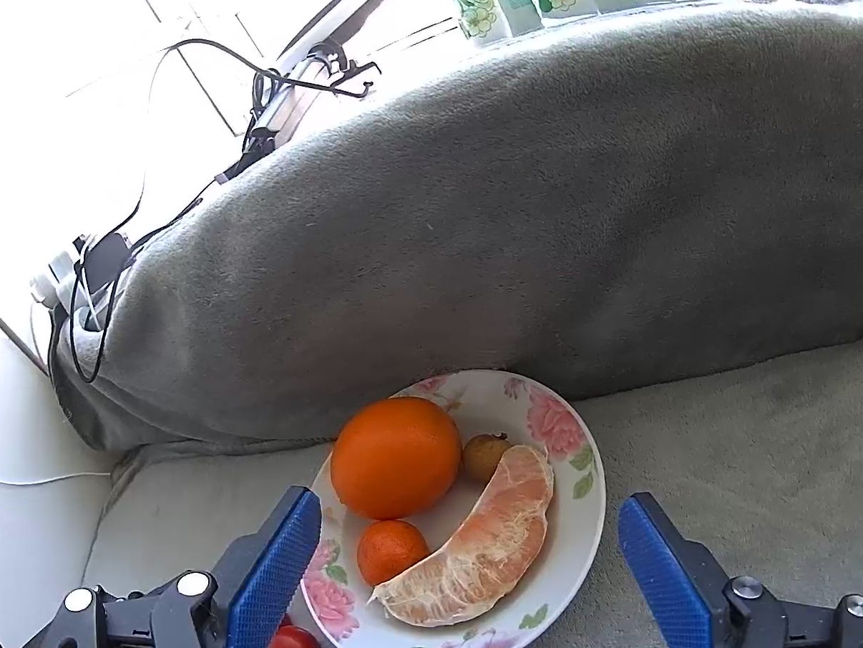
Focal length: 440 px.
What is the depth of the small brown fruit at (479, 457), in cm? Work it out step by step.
Physical size ≈ 2.8 cm
Opposite edges: (466, 478), (495, 435)
Size in pixels = √((495 − 466)² + (478 − 435)²) = 52 px
Distance from the camera = focal length × physical size / size in pixels = 440 × 2.8 / 52 = 23.7 cm
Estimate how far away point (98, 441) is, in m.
0.42
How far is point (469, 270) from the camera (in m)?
0.20
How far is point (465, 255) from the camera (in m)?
0.19
